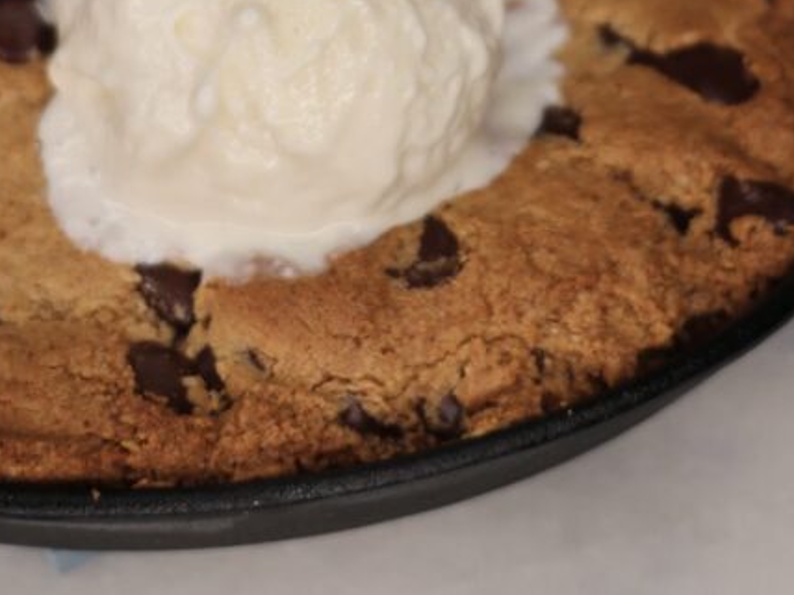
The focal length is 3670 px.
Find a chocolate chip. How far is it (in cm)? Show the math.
Position in the image: (705, 71)
Opposite edges: (631, 47), (759, 86)
Size in pixels = sqrt((759 - 631)^2 + (86 - 47)^2) = 134 px
True size: about 1.9 cm
Depth = focal length * true size / size in pixels = 3670 * 1.9 / 134 = 52.0 cm
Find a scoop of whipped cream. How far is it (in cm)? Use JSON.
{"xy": [286, 41], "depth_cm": 48.7}
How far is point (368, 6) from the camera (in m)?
0.488
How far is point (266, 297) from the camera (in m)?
0.484
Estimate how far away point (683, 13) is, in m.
0.521
